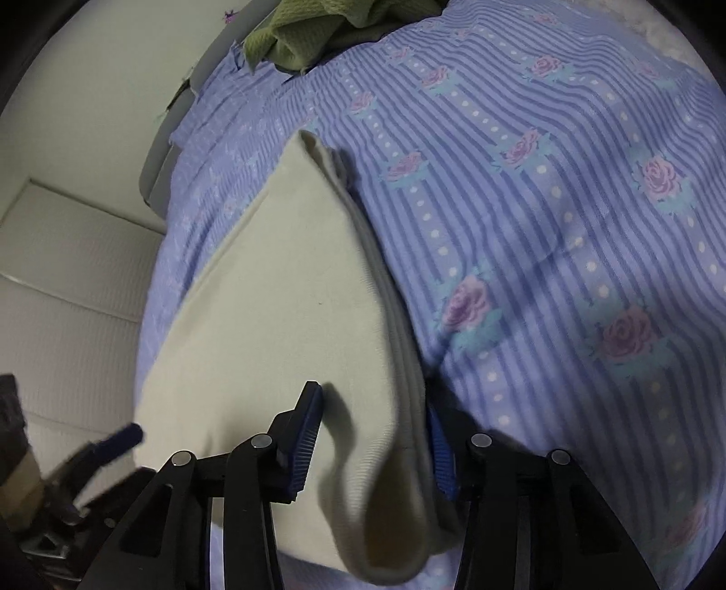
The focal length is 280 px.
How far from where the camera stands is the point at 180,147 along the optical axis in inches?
44.56

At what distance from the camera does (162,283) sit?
0.60 m

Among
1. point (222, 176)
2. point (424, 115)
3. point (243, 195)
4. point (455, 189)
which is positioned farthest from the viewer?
point (222, 176)

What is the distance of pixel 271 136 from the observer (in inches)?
12.10

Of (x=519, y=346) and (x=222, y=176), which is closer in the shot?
(x=519, y=346)

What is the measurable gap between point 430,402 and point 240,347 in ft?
0.43

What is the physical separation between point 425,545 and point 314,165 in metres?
0.20

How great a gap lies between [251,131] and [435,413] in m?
0.55

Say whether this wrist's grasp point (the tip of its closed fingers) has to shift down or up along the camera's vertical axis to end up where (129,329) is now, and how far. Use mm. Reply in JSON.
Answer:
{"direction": "down", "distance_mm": 95}

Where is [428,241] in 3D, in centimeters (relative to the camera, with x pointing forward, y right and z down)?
(11.3, 2.6, -2.9)

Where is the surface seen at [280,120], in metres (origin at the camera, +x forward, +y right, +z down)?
(0.307, -0.116, -0.262)

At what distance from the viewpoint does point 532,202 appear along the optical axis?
8.7cm

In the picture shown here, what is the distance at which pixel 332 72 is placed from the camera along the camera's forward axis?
0.849 ft

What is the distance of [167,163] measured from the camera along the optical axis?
123.0 centimetres

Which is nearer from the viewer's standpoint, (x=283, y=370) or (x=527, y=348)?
(x=527, y=348)

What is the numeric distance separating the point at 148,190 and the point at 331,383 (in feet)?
7.06

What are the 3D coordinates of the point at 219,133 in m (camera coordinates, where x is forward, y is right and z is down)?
(0.822, -0.570, -0.695)

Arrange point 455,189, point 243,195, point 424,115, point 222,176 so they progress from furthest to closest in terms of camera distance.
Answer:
point 222,176 → point 243,195 → point 424,115 → point 455,189

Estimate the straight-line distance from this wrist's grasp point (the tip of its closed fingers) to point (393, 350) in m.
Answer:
0.03

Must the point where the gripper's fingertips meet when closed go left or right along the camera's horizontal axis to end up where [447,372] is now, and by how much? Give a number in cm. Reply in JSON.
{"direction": "right", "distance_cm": 2.9}

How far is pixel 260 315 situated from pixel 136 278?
2294 mm

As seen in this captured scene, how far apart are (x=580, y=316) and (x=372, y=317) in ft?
0.26

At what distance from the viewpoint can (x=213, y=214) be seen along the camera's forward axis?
1.257 ft

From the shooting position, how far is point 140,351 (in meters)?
0.79

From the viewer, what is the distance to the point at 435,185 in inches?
4.62

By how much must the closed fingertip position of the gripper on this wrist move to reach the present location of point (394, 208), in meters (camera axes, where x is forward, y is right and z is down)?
(0.001, 0.013, -0.087)
